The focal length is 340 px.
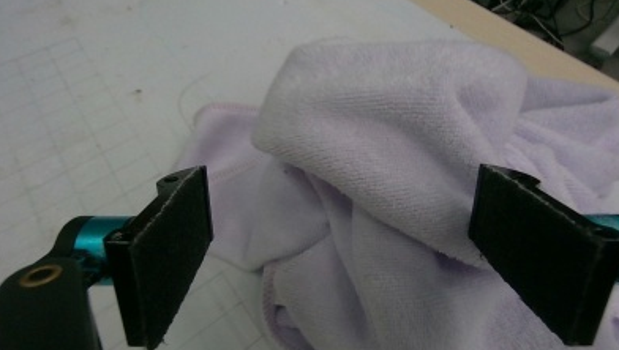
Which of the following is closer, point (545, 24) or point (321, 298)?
point (321, 298)

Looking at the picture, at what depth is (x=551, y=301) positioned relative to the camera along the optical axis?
0.07 meters

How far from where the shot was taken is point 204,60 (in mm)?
272

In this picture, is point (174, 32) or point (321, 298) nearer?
point (321, 298)

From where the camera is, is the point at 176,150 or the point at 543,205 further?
the point at 176,150

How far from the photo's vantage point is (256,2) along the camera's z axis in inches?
12.38

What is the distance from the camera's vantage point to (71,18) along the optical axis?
30.4 centimetres

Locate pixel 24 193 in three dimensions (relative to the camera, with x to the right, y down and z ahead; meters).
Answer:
(-0.176, 0.011, 0.208)

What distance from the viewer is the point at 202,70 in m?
0.27

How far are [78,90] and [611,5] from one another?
186.5cm

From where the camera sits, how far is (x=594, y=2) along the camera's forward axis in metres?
1.38

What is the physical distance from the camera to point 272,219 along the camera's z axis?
16.4 centimetres

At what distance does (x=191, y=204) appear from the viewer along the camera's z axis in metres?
0.09

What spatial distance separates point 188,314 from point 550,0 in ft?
5.40

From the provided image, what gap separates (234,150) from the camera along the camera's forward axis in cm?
21.3

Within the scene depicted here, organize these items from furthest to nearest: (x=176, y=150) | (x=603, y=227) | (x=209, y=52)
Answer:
(x=209, y=52), (x=176, y=150), (x=603, y=227)

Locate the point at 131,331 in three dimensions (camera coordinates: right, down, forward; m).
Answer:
(-0.034, 0.030, 0.065)

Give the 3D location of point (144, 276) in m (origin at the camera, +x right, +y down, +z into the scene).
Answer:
(-0.032, 0.020, 0.065)

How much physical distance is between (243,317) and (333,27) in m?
0.24

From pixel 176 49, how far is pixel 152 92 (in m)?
0.05

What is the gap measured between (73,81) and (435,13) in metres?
0.31

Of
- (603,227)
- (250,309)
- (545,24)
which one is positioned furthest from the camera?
(545,24)

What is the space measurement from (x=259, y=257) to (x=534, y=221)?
0.415ft
